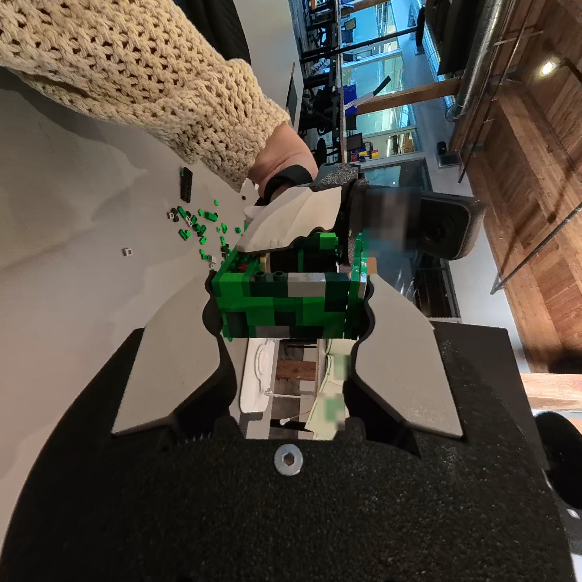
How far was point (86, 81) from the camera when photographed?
0.548 ft

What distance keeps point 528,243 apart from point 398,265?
1.81 metres

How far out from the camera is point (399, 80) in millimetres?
4968

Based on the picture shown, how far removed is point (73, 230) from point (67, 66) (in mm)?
123

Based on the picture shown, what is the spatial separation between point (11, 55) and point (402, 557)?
0.28m

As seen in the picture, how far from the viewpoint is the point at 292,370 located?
2670 mm

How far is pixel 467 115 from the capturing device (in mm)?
4330

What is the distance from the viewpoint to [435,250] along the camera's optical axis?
190 millimetres

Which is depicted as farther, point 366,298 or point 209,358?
point 366,298

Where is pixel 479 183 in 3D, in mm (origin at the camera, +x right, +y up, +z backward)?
(3513, 2001, -4561)

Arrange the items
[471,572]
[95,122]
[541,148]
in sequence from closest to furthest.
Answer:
[471,572]
[95,122]
[541,148]

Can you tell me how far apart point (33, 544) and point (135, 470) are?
0.02 meters

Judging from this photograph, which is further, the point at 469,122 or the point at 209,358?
the point at 469,122

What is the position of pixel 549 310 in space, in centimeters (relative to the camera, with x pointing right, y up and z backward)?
(352.2, -26.6, -332.8)

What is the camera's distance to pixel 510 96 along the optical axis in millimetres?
3651

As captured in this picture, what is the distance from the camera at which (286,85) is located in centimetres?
105.7

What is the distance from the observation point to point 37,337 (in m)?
0.20
